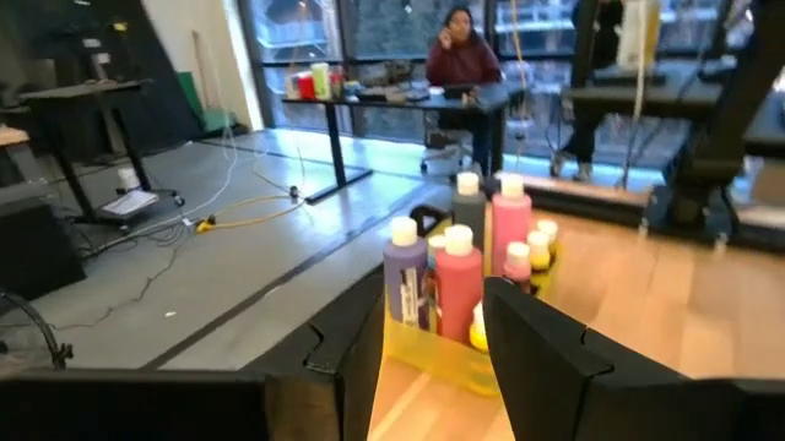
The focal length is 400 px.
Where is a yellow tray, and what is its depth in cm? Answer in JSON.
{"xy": [454, 361], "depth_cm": 41.0}
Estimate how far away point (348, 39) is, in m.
4.15
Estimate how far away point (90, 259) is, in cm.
250.1
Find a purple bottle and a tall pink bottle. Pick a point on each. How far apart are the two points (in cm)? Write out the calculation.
Purple bottle: pixel (405, 249), depth: about 42.4 cm
Tall pink bottle: pixel (510, 203), depth: about 50.9 cm
Gap in the image plane: about 14.7 cm
Depth gap = 50.9 - 42.4 = 8.5 cm
Total distance = sqrt(gap in the image plane^2 + depth gap^2) = sqrt(14.7^2 + 8.5^2) = 17.0 cm
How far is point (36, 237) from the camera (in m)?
2.08
